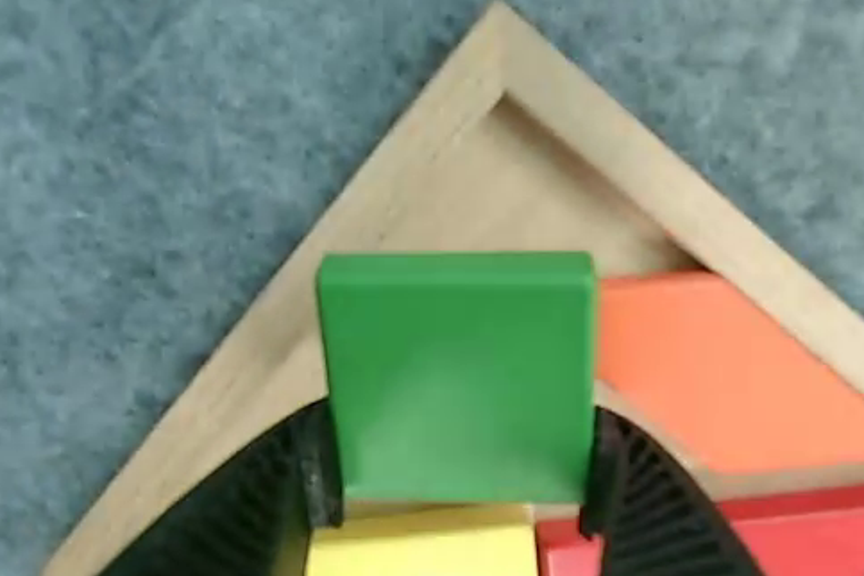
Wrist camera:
Hey, how wide's the green square @ [457, 369] in cm? No need to be exact. Spell it out.
Four centimetres.
What is the depth value of the square wooden tray @ [374, 208] in cm? No need to be exact. Spell it out.
Twelve centimetres.
